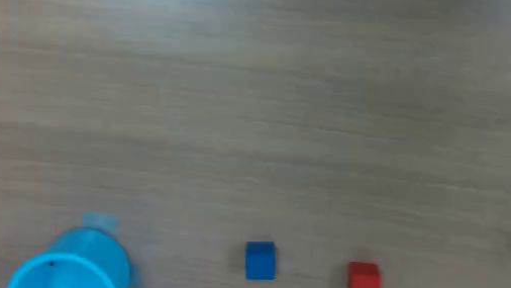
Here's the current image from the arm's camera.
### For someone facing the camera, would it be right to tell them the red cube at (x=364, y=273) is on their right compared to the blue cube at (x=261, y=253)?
no

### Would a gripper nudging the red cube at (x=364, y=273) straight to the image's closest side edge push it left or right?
right

